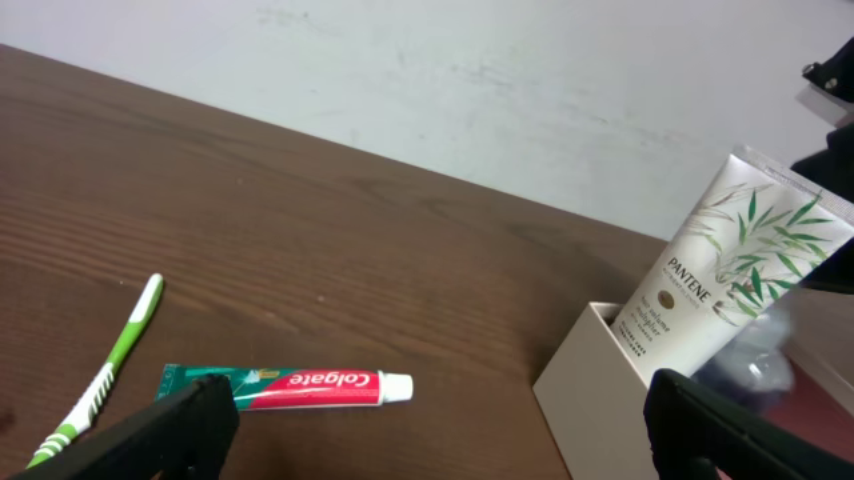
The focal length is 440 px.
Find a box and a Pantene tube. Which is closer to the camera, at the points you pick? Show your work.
Box: pixel (591, 388), depth ≈ 27.6 cm
Pantene tube: pixel (766, 227), depth ≈ 20.8 cm
Comparison: 20.8 < 27.6
Closer: Pantene tube
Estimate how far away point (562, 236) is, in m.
0.58
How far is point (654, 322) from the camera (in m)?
0.25
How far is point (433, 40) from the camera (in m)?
0.53
